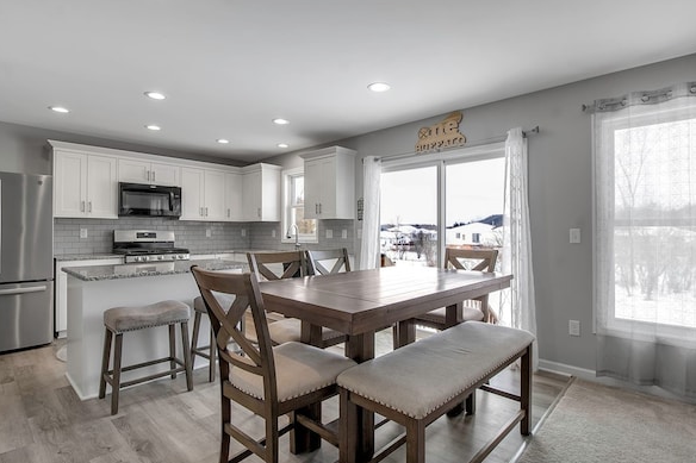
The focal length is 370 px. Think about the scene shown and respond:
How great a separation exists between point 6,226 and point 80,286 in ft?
5.80

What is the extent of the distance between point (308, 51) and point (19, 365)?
3.59 m

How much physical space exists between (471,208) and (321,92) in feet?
6.06

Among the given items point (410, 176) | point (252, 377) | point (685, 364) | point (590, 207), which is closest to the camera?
point (252, 377)

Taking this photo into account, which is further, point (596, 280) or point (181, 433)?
point (596, 280)

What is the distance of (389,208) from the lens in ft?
14.6

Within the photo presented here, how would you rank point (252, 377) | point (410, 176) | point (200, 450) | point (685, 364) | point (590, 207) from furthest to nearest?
1. point (410, 176)
2. point (590, 207)
3. point (685, 364)
4. point (200, 450)
5. point (252, 377)

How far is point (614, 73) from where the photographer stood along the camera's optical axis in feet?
9.07

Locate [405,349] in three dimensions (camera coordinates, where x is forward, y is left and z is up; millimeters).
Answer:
(1740, -277, -561)

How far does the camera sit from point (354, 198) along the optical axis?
4.69 metres

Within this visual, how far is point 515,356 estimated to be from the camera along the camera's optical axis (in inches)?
75.3

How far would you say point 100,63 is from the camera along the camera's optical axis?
2713 mm

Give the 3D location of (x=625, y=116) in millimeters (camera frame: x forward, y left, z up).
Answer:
(2676, -2033, 847)

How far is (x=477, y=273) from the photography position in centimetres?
256

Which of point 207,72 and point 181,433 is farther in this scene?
point 207,72

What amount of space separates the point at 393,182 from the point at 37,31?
3290 millimetres

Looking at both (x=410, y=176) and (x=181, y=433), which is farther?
(x=410, y=176)

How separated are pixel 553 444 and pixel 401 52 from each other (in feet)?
8.39

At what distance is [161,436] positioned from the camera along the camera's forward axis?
2.11 meters

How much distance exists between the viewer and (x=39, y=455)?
195cm

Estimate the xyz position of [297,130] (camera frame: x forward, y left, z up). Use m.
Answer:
(4.44, 0.60, 1.20)

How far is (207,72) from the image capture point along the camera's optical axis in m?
2.85

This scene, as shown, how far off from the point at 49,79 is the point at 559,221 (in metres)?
4.24
